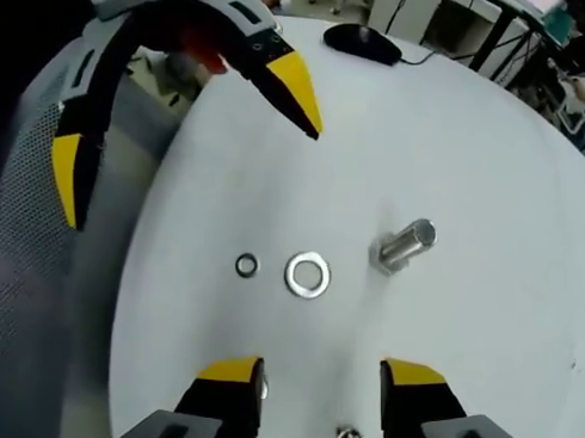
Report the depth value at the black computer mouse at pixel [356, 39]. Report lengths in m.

0.248 metres

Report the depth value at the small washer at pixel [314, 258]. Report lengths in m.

0.194 metres

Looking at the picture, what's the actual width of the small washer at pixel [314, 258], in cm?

3.4 centimetres

